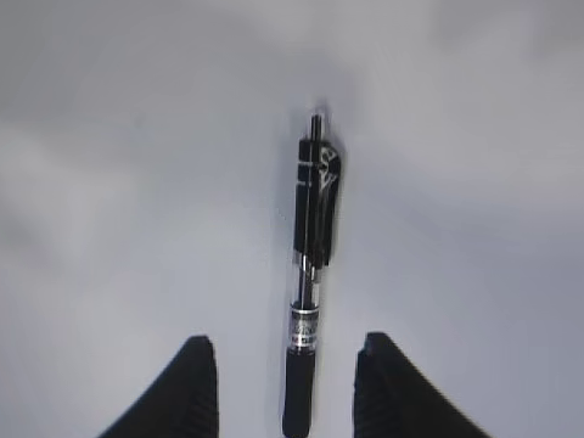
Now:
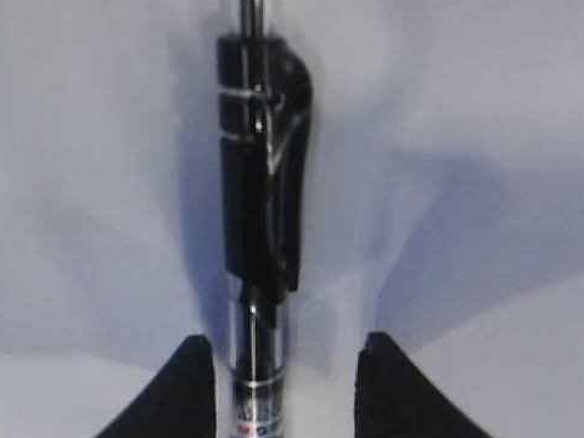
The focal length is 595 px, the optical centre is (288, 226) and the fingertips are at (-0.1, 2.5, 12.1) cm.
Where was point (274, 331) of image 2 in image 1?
[315, 284]
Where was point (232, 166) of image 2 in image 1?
[301, 197]
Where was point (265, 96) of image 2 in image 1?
[319, 165]
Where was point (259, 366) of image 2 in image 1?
[305, 302]
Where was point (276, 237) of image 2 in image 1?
[320, 235]
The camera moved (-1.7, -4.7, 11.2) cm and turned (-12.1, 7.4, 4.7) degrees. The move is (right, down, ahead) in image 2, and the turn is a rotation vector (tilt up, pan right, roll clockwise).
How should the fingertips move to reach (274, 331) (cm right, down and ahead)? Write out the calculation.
Match in image 1: (315, 284)
Lens distortion: small
With the camera's turn undone = (315, 284) rotated by (12.1, -7.4, -4.7) degrees = (237, 159)
Parallax in y = 159 - 331 = -172 px
Pixels from centre = 159 - 226 = -67 px
Depth = (focal length * move down - pixels from centre * move ahead) / parallax = (595 * (-4.7) - (-67) * 11.2) / (-172) = (-2796.5 - (-750.4)) / (-172) = -2046.1 / (-172) = 11.9 cm
Right of the camera = (x - centre x) * depth / focal length = (274 - 288) * 11.9 / 595 = -0.3 cm
Down from the camera = (y - centre y) * depth / focal length = (331 - 226) * 11.9 / 595 = 2.1 cm
From the fingertips = (right, down, depth) - fingertips = (-0.3, 2.1, 11.9) - (-0.1, 2.5, 12.1) = (-0.2, -0.4, -0.2) cm
Between the fingers? yes
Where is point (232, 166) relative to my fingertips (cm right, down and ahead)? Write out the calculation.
Match in image 1: (301, 197)
Lens distortion: small
With the camera's turn undone = (301, 197) rotated by (12.1, -7.4, -4.7) degrees = (215, 69)
Parallax in y = 69 - 166 = -97 px
Pixels from centre = 69 - 226 = -157 px
Depth = (focal length * move down - pixels from centre * move ahead) / parallax = (595 * (-4.7) - (-157) * 11.2) / (-97) = (-2796.5 - (-1758.4)) / (-97) = -1038.1 / (-97) = 10.7 cm
Right of the camera = (x - centre x) * depth / focal length = (232 - 288) * 10.7 / 595 = -1.0 cm
Down from the camera = (y - centre y) * depth / focal length = (166 - 226) * 10.7 / 595 = -1.1 cm
From the fingertips = (right, down, depth) - fingertips = (-1.0, -1.1, 10.7) - (-0.1, 2.5, 12.1) = (-0.9, -3.6, -1.4) cm
Between the fingers? no
